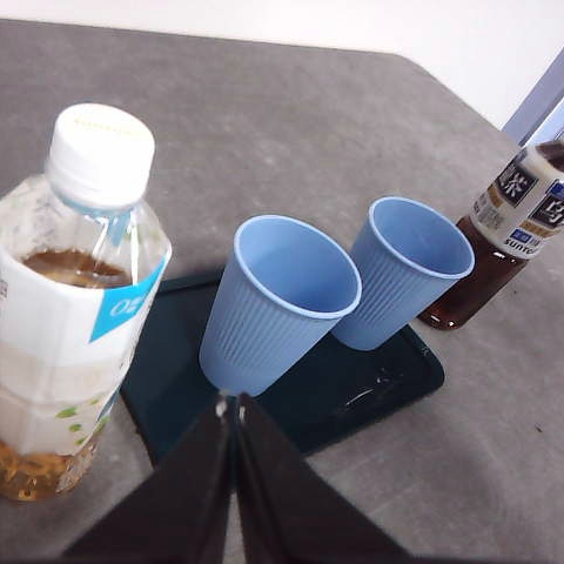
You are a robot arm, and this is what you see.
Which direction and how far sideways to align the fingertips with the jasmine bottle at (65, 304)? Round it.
Estimate: 0.06 meters left.
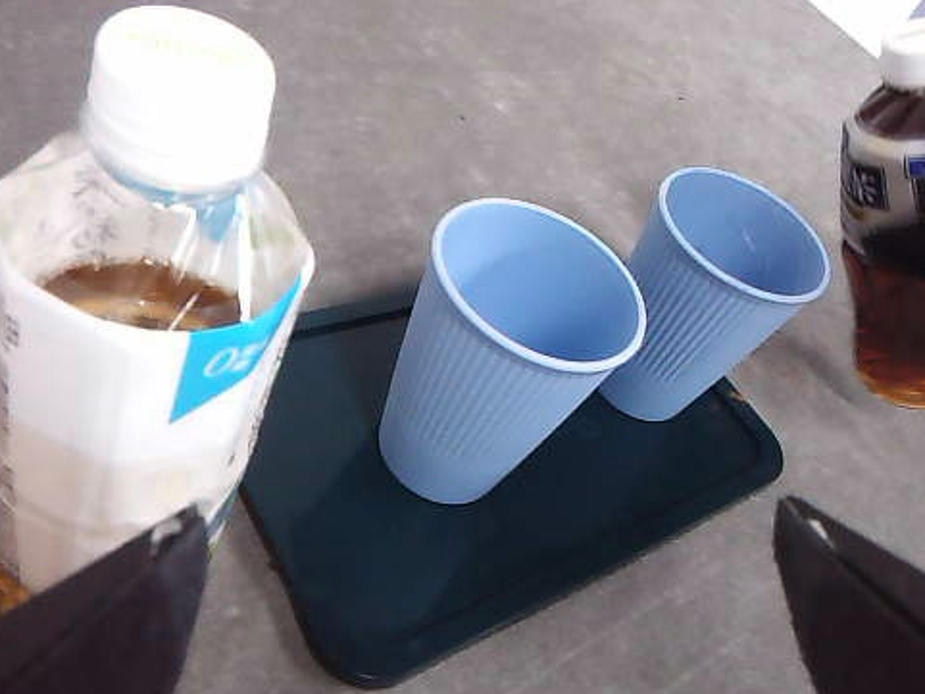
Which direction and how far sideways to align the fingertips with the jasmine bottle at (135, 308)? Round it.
Estimate: 0.07 meters left.
